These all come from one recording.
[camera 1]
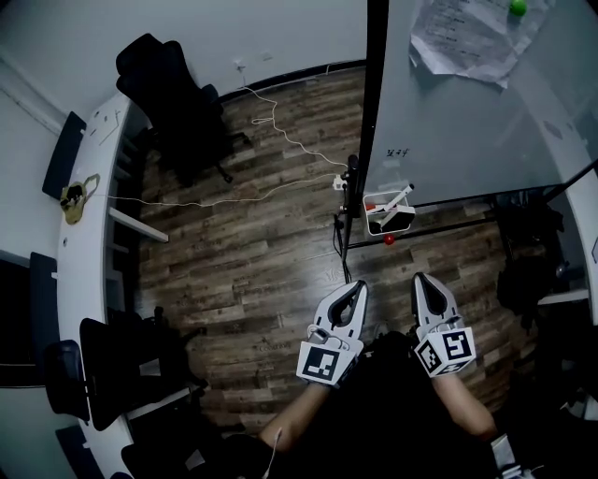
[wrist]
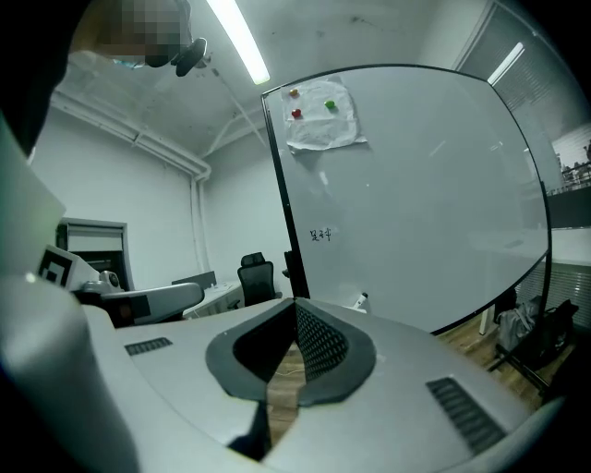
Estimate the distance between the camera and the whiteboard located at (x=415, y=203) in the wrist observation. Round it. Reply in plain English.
I'd estimate 0.3 m.
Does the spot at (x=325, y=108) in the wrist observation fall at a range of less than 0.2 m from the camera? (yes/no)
No
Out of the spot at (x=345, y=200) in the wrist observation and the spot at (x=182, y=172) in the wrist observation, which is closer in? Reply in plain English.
The spot at (x=345, y=200) in the wrist observation is closer to the camera.
